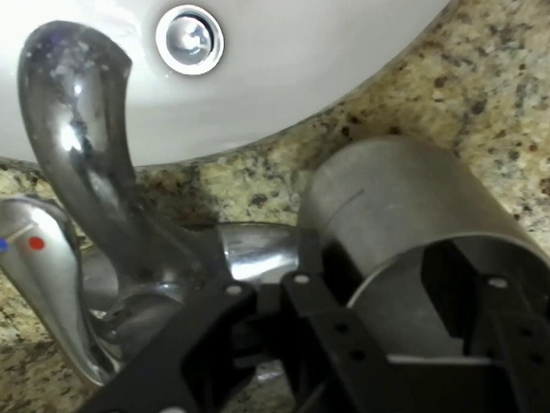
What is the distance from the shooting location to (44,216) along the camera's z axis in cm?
12.8

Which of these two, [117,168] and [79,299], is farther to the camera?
[117,168]

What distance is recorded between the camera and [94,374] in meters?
0.17

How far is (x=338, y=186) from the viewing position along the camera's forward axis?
17.9 centimetres

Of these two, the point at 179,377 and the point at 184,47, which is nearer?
the point at 179,377

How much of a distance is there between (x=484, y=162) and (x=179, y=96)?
22.7cm

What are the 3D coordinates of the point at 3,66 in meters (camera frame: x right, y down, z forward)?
(-0.162, -0.084, 0.278)

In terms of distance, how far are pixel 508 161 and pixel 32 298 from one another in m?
0.23

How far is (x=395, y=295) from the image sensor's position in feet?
0.67

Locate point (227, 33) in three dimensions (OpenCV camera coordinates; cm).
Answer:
(-3.5, -13.0, 33.9)

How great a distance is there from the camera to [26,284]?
0.14 m

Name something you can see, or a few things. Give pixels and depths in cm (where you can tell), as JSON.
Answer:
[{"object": "sink", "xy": [296, 78]}, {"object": "silver cup", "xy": [394, 197], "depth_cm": 15.5}, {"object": "faucet", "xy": [113, 218], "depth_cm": 18.3}]

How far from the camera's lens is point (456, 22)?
0.21 metres

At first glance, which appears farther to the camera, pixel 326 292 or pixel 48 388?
pixel 48 388

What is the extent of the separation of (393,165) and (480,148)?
0.289ft

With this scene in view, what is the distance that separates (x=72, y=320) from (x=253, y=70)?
23.2 centimetres

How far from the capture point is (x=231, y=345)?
10.9 cm

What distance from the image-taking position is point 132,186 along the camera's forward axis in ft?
0.60
